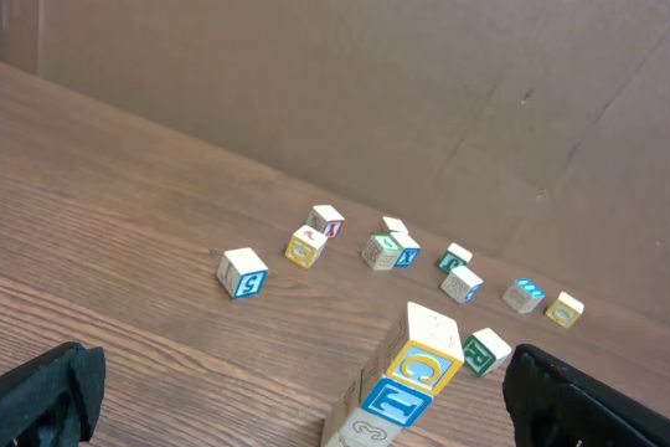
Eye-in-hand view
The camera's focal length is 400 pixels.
### What is the camera-frame offset (left/right, up/down, forward/back) of the pale wooden cube at pixel (x=325, y=219) relative to the pale J-printed cube at pixel (x=242, y=272)? A rough figure will do.
8 cm right, 5 cm up, 14 cm forward

### Does the pale J-printed cube at pixel (x=242, y=272) measure wider than 2 cm?
yes

